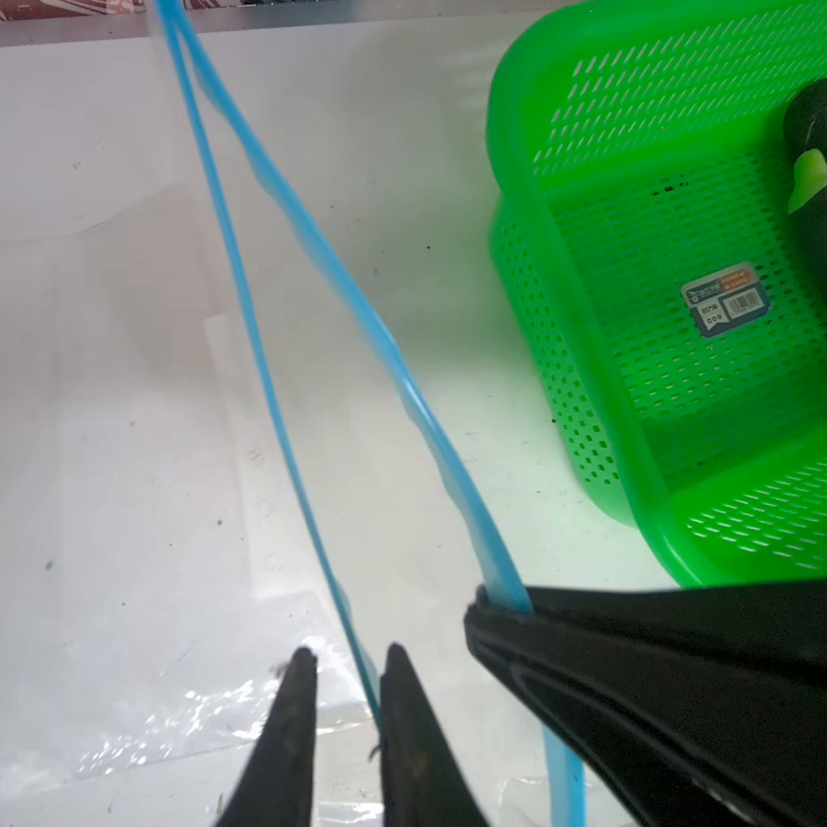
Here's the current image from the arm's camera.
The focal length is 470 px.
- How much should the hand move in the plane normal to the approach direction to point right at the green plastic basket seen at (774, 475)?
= Right 25.0 centimeters; down 6.9 centimeters.
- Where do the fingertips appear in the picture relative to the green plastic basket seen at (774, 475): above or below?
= Below.
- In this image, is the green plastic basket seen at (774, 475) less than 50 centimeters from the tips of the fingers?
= Yes.
